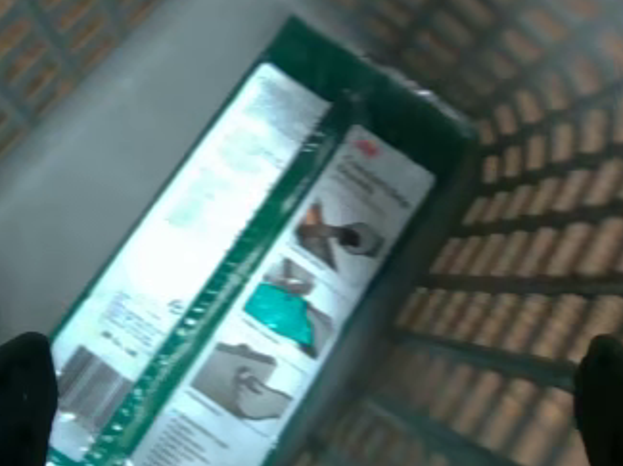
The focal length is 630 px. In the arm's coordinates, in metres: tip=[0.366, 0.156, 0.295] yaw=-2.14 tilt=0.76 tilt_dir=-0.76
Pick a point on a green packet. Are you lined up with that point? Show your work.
Green packet: pixel (202, 328)
Spot straight below the gripper: (221, 341)
Error right in the picture ≈ -0.011 m
Error up in the picture ≈ 0.007 m
Picture right, in the arm's axes = (cos(yaw), sin(yaw)) = (cos(-2.14), sin(-2.14)) = (-0.539, -0.842)
Picture up, in the arm's axes = (-sin(yaw), cos(yaw)) = (0.842, -0.539)
Move = error right × picture right + error up × picture up = -0.011 × (-0.539, -0.842) + 0.007 × (0.842, -0.539) = (0.012, 0.005) m
Target = tip + move = (0.366, 0.156) + (0.012, 0.005) = (0.378, 0.161) m
Distance to move = √(0.012² + 0.005²) = 0.013 m
Lined up (within 0.02 m)? 0.013 < 0.02, so yes
